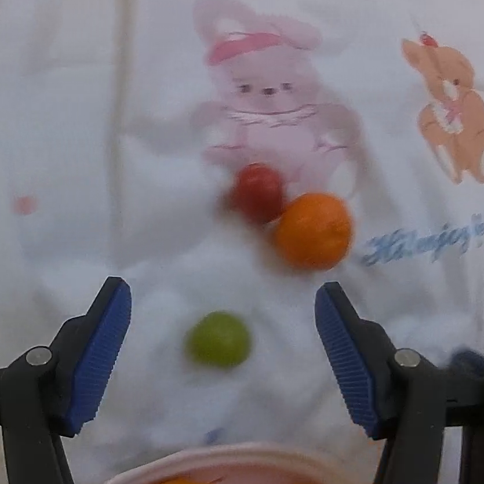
What's the depth to the green fruit at (218, 339), in cm? Answer: 16.3 centimetres.
gripper aperture needed for the green fruit at (218, 339), in cm? Answer: 3.2 centimetres.
